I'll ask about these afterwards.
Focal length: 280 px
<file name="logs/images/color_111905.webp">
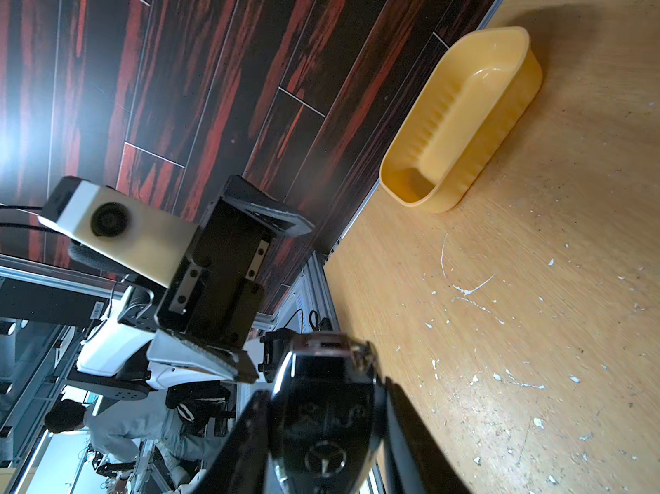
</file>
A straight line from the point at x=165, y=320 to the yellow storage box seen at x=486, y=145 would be 0.419 meters long.
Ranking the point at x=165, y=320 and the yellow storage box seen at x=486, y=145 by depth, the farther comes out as the yellow storage box seen at x=486, y=145.
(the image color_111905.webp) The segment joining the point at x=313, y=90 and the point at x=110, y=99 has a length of 0.374 meters.
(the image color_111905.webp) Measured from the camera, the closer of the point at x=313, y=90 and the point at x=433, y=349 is the point at x=433, y=349.
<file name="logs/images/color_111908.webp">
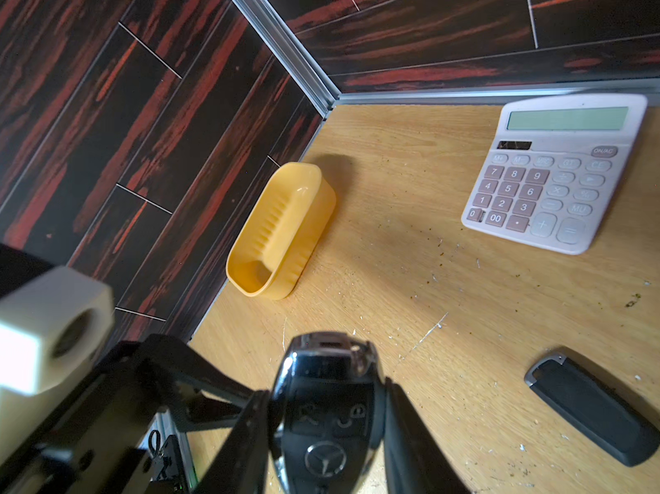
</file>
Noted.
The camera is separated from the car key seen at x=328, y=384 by 0.080 meters.
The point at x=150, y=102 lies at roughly 0.501 meters from the camera.
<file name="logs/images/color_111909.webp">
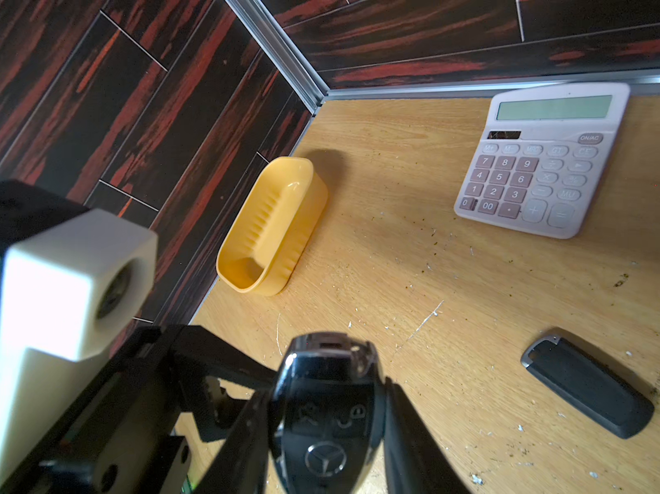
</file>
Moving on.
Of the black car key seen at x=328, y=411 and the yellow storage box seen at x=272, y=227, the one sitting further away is the yellow storage box.
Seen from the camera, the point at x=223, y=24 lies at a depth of 0.537 meters.
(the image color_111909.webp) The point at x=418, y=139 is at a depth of 0.444 meters.
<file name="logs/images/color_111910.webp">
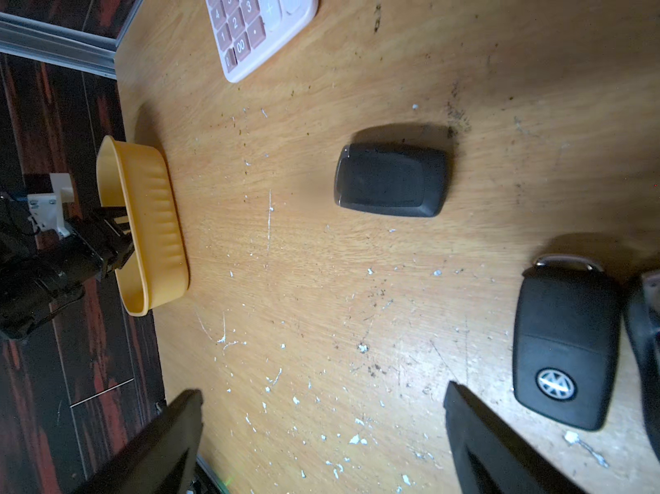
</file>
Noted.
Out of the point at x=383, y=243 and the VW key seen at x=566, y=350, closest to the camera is the VW key seen at x=566, y=350.
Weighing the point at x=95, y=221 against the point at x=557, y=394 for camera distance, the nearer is the point at x=557, y=394.
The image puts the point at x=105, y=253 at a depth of 0.356 meters.
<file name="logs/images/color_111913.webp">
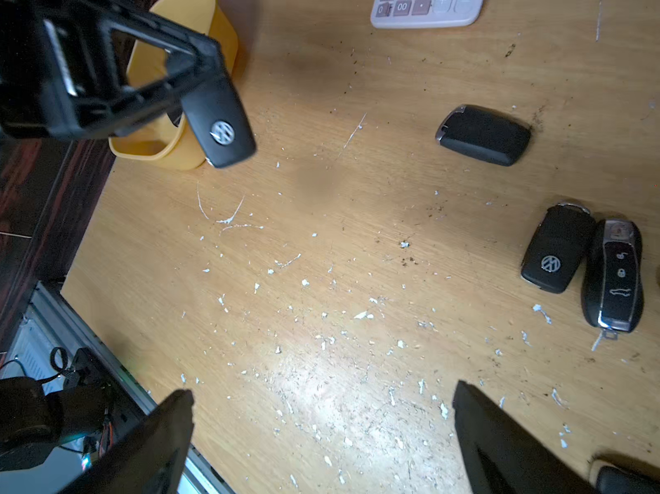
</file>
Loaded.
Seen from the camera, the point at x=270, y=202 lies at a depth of 0.356 meters.
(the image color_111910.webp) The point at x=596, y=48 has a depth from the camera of 0.111 meters.
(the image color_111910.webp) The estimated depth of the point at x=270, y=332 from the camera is 0.292 meters.
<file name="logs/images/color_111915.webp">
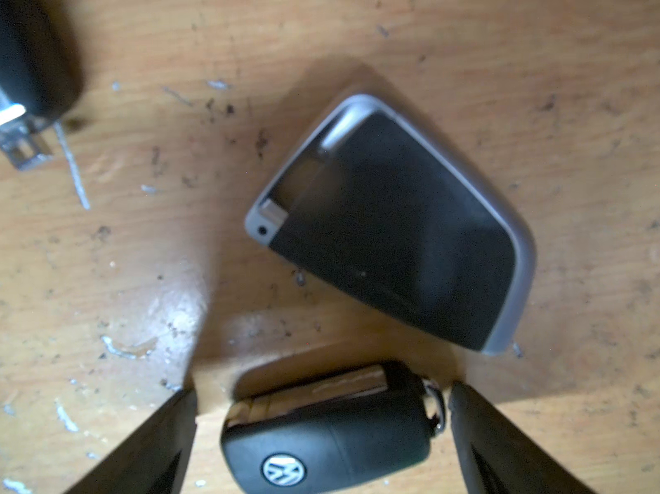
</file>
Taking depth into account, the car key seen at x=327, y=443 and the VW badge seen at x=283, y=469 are 0.016 meters apart.
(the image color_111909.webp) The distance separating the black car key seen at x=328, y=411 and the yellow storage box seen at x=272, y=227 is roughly 0.503 meters.
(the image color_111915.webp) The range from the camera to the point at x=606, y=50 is 0.064 meters.
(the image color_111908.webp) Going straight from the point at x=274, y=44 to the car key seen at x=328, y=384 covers 0.690 meters.
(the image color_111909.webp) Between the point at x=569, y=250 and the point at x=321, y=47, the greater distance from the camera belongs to the point at x=321, y=47.
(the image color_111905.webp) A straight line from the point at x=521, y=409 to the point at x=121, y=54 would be 0.733 meters long.
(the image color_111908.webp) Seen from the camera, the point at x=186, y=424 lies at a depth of 0.168 meters.
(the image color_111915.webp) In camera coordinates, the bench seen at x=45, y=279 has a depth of 0.075 meters.
